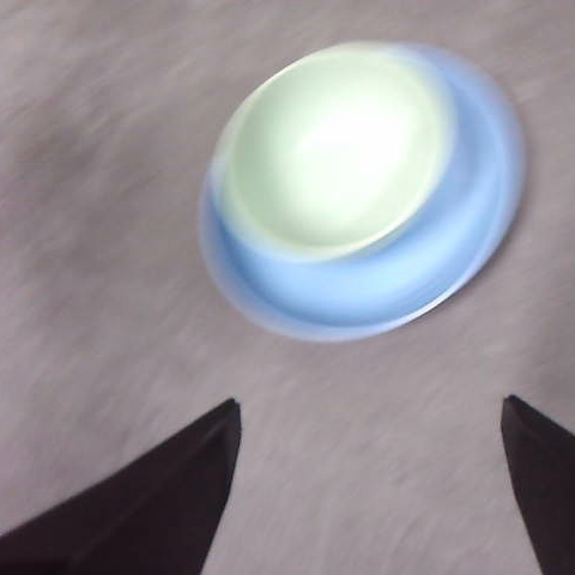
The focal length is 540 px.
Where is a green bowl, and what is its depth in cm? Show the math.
Pixel: (333, 152)
Edges: (276, 73), (390, 232)
Size in pixels = √((390 - 276)² + (232 - 73)²) = 196 px
Physical size ≈ 12.7 cm
Distance = focal length · physical size / size in pixels = 540 · 12.7 / 196 = 35.0 cm
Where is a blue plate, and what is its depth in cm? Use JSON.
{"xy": [363, 294], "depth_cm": 34.4}
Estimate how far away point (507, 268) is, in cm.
33.4
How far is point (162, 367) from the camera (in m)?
0.358
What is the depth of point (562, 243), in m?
0.332
